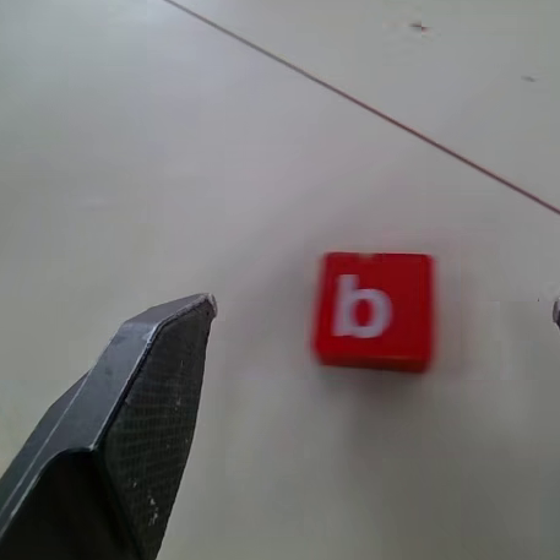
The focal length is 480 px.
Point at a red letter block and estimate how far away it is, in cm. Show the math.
Location: (375, 300)
Endpoints: (317, 310), (432, 312)
Size in pixels = √((432 - 317)² + (312 - 310)²) = 115 px
True size ≈ 2.8 cm
Depth = focal length · true size / size in pixels = 480 · 2.8 / 115 = 11.7 cm
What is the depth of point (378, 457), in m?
0.11
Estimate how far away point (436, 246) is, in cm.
13.6
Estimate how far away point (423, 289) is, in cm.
12.0
